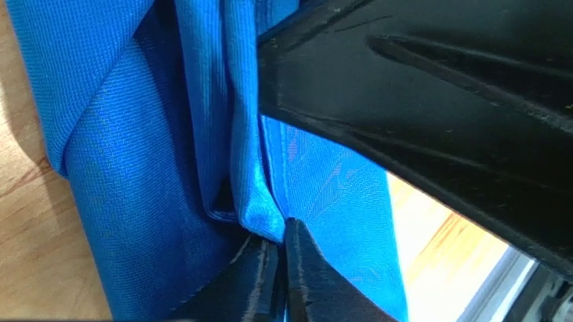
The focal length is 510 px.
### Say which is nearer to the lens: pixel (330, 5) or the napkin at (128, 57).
Pixel (330, 5).

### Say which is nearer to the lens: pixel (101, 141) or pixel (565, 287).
Pixel (101, 141).

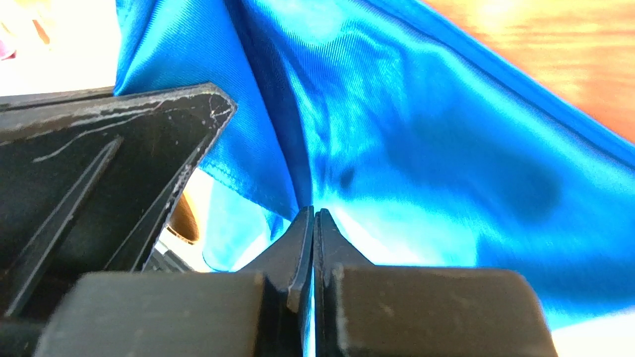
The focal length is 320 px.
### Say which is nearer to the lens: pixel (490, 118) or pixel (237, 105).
Pixel (490, 118).

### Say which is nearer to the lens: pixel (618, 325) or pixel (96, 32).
Pixel (618, 325).

